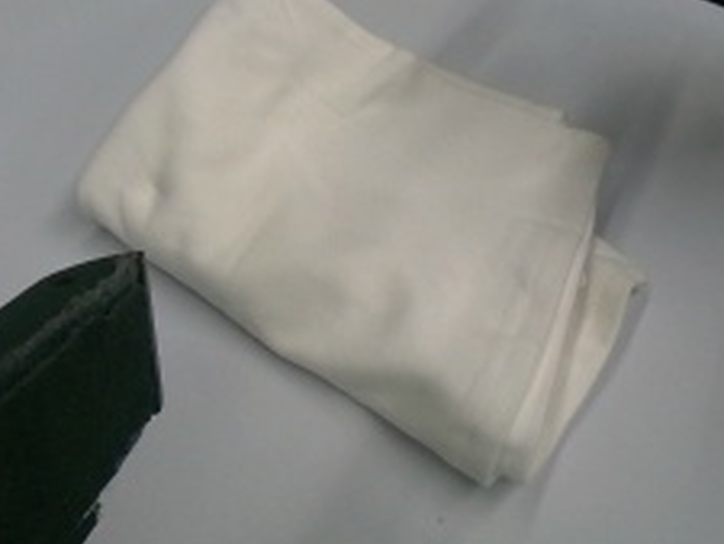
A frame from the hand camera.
<question>Estimate depth: the point at (11, 201). Answer in centimeters.</question>
<answer>It's about 27.6cm away.</answer>
<question>Estimate depth: the point at (706, 246). Answer in centimeters.</question>
<answer>It's about 30.0cm away.</answer>
<question>Estimate depth: the point at (464, 442). Answer in centimeters.</question>
<answer>It's about 21.3cm away.</answer>
<question>Estimate depth: the point at (181, 336). Answer in centimeters.</question>
<answer>It's about 24.8cm away.</answer>
<question>Estimate depth: the point at (114, 387). Answer in centimeters.</question>
<answer>It's about 8.3cm away.</answer>
<question>Estimate depth: the point at (545, 288). Answer in centimeters.</question>
<answer>It's about 24.1cm away.</answer>
